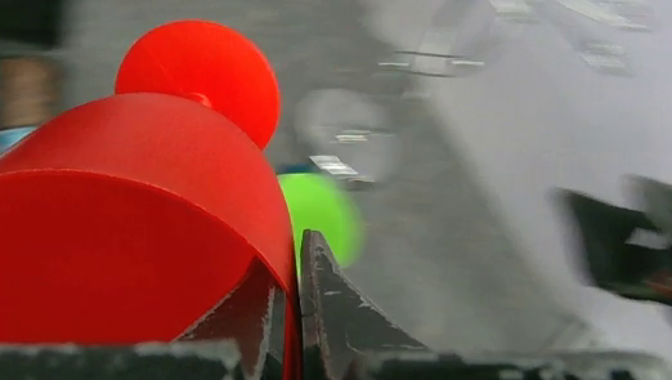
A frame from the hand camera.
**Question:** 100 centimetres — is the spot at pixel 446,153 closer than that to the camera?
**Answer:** yes

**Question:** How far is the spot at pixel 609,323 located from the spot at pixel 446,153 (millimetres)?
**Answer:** 340 millimetres

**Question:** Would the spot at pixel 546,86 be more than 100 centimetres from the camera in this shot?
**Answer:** no

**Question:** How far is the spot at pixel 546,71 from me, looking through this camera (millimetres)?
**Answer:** 781 millimetres

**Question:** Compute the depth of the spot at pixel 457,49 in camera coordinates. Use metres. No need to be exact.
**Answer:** 0.86 metres

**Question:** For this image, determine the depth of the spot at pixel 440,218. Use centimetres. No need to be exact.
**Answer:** 79 centimetres

